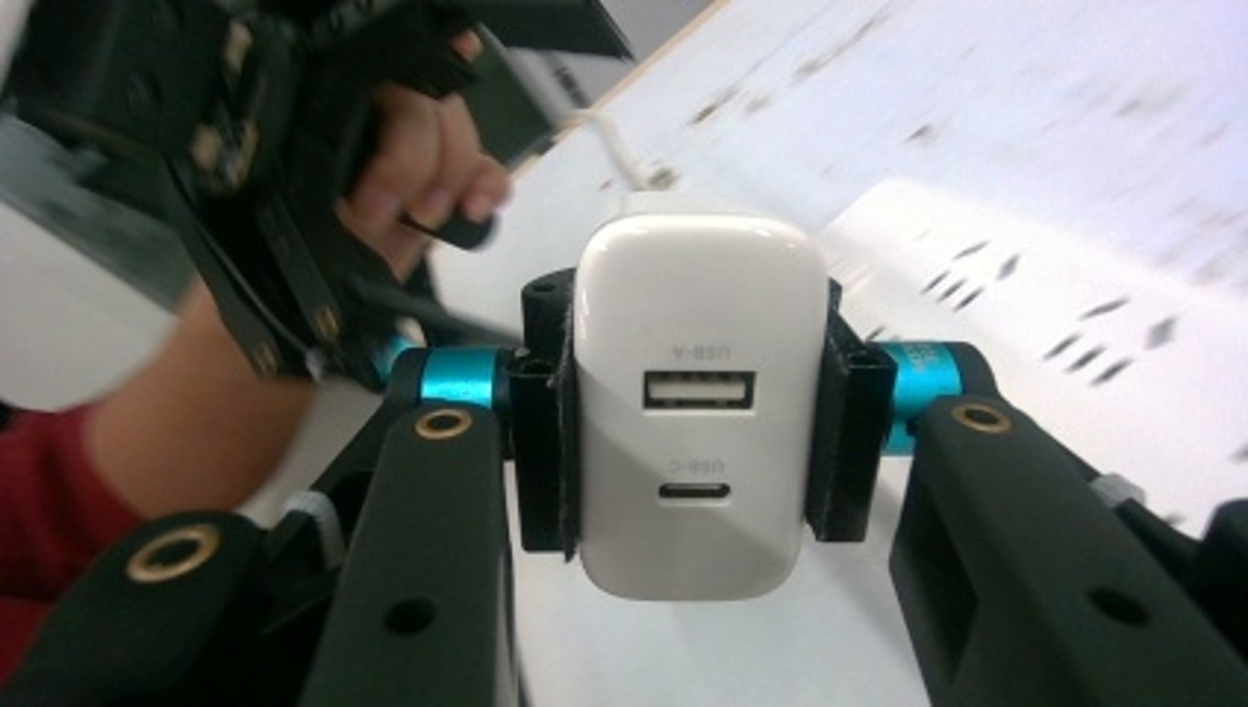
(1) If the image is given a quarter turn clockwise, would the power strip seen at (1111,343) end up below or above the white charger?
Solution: Below
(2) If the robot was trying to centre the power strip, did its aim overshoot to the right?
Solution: No
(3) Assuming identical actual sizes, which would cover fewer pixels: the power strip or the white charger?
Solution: The power strip
